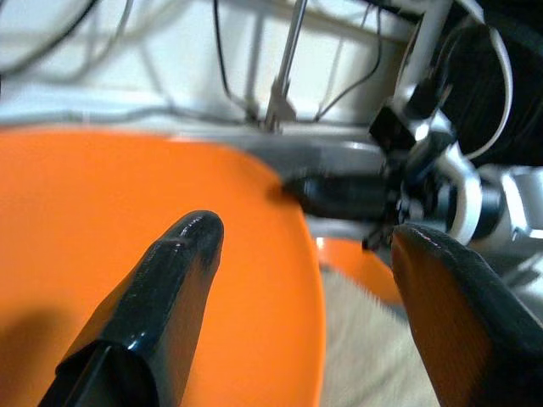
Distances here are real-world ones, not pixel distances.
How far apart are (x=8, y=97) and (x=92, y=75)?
96 millimetres

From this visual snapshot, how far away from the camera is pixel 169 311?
6.2 centimetres

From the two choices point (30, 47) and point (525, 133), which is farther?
point (525, 133)

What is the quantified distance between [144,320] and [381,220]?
19.7 centimetres

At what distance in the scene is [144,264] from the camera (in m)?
0.07

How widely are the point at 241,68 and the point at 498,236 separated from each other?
1.526ft

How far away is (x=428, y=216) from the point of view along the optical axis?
8.69 inches

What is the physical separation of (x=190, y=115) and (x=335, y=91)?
0.34 meters

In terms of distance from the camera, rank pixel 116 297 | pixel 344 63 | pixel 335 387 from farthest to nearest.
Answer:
pixel 344 63
pixel 335 387
pixel 116 297

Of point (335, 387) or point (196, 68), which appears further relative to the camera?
point (196, 68)

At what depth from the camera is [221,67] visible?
542mm

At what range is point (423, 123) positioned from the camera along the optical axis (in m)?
0.24

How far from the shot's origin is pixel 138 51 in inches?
17.86

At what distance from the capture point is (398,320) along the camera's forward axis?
8.60 inches

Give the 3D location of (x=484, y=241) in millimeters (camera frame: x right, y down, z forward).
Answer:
(146, 24, 236)

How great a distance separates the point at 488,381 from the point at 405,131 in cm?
21.3

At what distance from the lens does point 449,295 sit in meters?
0.07

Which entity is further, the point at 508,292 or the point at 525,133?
the point at 525,133

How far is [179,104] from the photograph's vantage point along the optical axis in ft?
1.72

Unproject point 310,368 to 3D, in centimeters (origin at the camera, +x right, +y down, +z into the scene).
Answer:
(1.7, 7.5, 15.8)

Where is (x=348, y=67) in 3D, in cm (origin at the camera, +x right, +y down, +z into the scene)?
(15.6, -29.1, 71.2)

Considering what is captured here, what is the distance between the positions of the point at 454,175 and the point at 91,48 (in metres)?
0.43

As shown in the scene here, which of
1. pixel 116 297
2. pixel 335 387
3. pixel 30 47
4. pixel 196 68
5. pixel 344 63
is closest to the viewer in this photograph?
pixel 116 297
